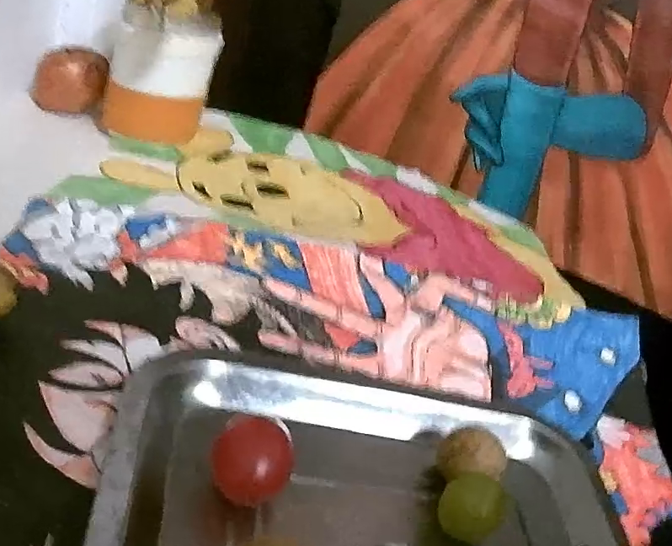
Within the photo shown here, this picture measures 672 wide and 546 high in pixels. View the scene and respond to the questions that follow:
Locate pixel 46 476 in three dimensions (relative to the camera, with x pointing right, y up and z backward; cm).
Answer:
(-9.3, -6.3, -17.9)

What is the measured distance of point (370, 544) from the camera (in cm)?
19.9

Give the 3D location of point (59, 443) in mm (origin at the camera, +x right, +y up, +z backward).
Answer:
(-94, -56, -192)

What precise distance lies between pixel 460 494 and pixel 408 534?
0.024 meters

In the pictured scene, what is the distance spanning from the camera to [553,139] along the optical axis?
747mm

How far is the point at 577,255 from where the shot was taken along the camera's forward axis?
2.655 ft

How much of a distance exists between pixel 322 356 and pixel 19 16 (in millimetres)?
393

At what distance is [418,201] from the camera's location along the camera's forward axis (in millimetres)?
526

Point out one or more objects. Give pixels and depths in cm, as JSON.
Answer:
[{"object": "red tomato", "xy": [250, 468], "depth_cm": 18.8}, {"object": "steel tray", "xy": [341, 387], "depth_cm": 25.4}, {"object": "reddish fruit", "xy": [67, 77], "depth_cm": 46.3}, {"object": "tan fruit", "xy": [470, 455], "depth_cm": 22.4}, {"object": "orange-and-white jar", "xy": [165, 74], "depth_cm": 43.6}]

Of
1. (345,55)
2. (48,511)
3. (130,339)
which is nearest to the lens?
(48,511)

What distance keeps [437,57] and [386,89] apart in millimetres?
75

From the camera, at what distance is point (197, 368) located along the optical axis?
23.5 cm

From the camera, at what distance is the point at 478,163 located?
772mm

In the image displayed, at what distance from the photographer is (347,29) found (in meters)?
0.718

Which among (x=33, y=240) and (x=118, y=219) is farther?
(x=118, y=219)

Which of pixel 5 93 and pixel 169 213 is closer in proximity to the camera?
pixel 169 213

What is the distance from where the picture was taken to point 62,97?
18.56 inches

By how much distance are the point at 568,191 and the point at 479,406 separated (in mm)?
584
